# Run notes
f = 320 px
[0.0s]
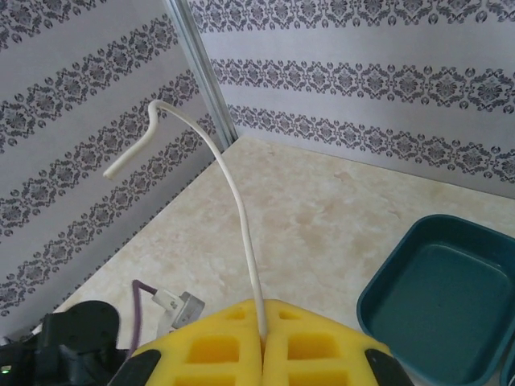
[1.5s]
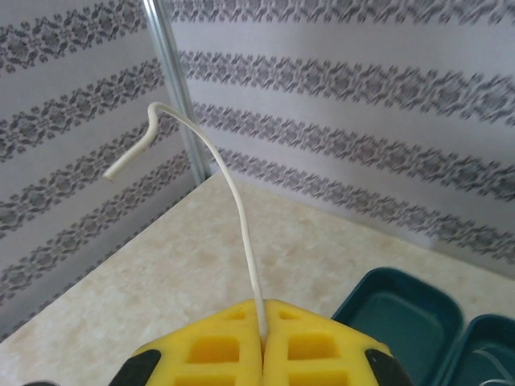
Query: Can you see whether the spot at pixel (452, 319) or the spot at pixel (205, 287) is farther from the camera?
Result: The spot at pixel (205, 287)
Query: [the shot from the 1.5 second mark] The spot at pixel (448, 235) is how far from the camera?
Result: 63.1 cm
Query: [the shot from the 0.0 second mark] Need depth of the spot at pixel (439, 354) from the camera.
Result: 42.7 cm
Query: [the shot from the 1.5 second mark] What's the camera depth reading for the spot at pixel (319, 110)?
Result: 64.7 cm
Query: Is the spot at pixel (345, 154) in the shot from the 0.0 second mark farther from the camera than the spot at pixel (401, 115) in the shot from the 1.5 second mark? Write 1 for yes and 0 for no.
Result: 1
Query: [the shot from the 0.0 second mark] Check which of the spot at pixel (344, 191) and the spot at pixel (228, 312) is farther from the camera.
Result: The spot at pixel (344, 191)
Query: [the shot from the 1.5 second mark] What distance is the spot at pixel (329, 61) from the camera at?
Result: 57.6 cm
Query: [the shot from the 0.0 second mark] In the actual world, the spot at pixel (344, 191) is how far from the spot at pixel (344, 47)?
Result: 28.7 cm
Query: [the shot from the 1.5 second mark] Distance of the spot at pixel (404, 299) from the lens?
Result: 58.5 cm
